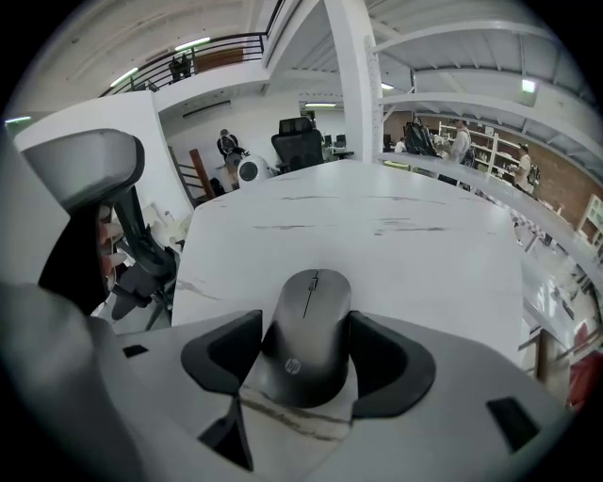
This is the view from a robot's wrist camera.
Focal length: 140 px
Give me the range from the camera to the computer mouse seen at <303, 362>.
approx. 6.7cm

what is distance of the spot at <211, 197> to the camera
approx. 274.9cm

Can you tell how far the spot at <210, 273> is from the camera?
approx. 16.5cm

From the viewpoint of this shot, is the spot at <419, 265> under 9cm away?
no

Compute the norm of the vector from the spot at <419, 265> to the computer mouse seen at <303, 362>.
approx. 14.3cm

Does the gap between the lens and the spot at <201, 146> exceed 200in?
no

